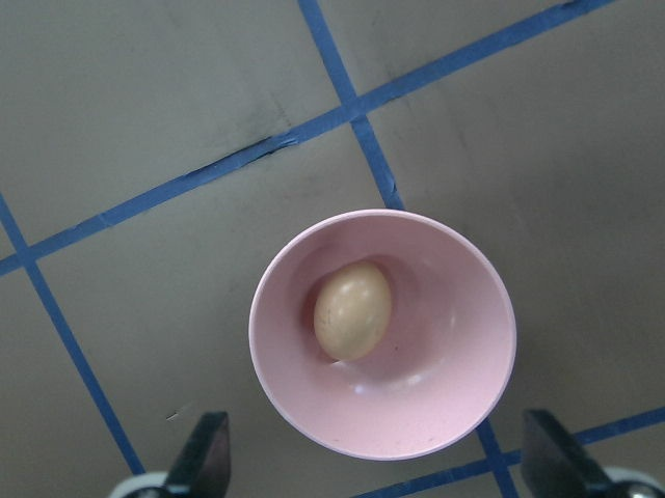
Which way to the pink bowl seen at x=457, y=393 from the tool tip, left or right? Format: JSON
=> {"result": "right"}
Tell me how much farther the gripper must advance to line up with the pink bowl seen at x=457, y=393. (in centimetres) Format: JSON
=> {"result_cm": 10.0}
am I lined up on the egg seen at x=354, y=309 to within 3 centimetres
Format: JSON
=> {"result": true}
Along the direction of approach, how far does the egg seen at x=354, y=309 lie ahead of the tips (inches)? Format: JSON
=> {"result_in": 4.1}
